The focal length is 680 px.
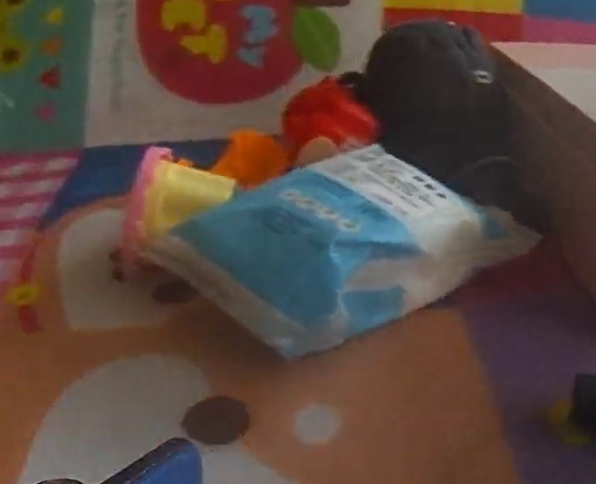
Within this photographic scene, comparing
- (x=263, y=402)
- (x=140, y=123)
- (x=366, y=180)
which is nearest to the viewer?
(x=263, y=402)

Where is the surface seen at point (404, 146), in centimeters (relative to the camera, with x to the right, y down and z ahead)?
(5.1, -4.7, 32.5)

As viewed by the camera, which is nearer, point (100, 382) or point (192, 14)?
point (100, 382)

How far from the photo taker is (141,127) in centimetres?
42.8

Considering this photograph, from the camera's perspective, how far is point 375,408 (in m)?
0.214

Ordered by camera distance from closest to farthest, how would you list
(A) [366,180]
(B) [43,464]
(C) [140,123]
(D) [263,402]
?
(B) [43,464], (D) [263,402], (A) [366,180], (C) [140,123]

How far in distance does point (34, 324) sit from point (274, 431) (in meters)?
0.119

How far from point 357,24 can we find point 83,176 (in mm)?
200

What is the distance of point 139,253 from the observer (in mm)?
263

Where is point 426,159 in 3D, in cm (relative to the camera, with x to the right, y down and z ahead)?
(6.1, -4.0, 31.8)

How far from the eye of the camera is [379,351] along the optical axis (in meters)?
0.240

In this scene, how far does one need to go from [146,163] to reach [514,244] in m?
0.151

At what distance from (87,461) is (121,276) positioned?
0.108m

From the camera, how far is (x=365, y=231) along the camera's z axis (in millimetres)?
229

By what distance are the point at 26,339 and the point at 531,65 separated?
29.9cm

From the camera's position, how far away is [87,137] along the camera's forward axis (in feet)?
1.395

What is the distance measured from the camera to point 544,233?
0.968 ft

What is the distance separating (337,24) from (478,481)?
0.330m

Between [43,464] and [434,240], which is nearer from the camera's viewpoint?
[43,464]

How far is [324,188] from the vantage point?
0.823 ft

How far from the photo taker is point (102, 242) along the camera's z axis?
31.8cm

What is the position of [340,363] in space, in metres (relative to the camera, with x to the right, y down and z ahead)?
(0.014, 0.042, 0.235)
